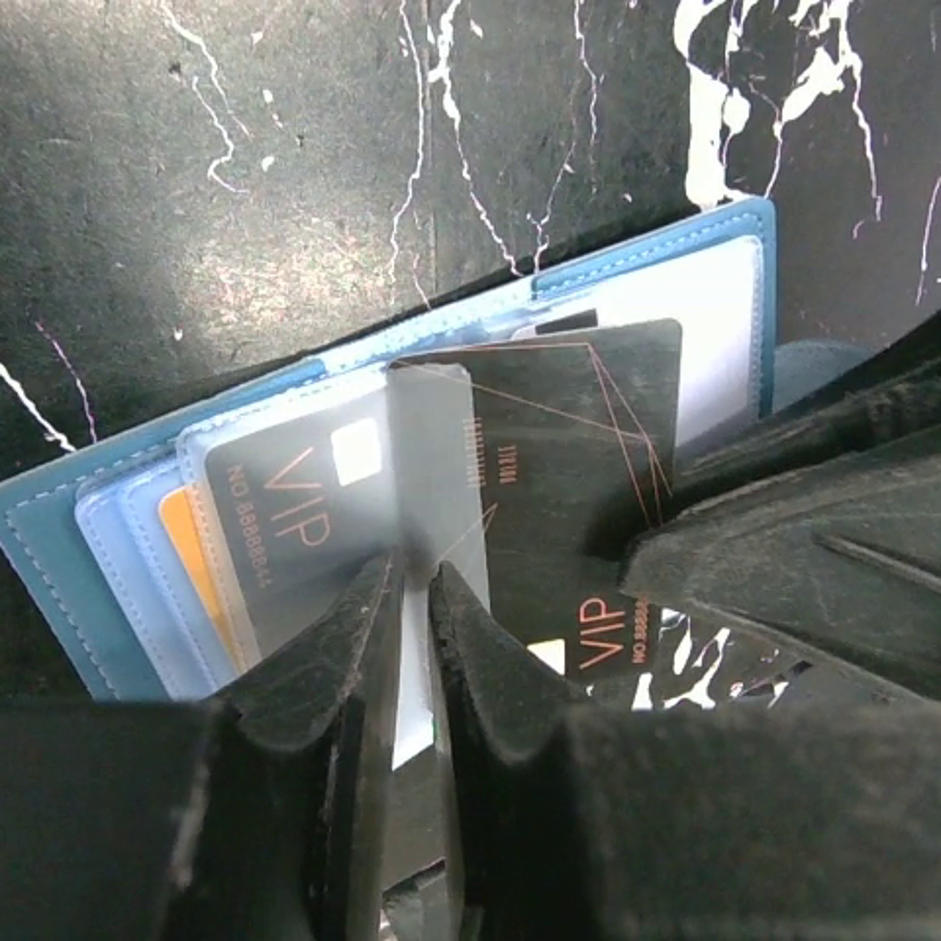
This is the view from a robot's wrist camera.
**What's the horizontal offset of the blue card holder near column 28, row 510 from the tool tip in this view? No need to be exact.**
left by 6 cm

